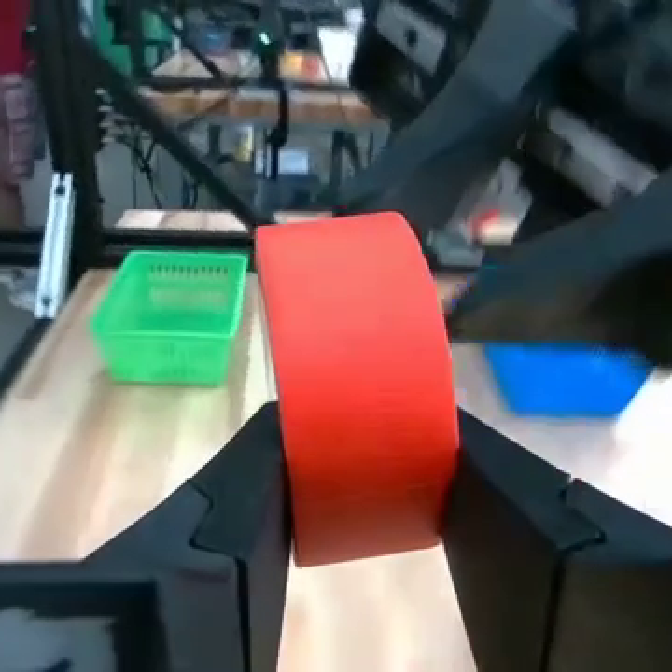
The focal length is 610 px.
Question: Determine whether the red tape roll is wider than 0.41 inches.
A: Yes
B: No
Answer: A

Question: Please, the length of the red tape roll?
A: 3 inches
B: 2 inches
Answer: B

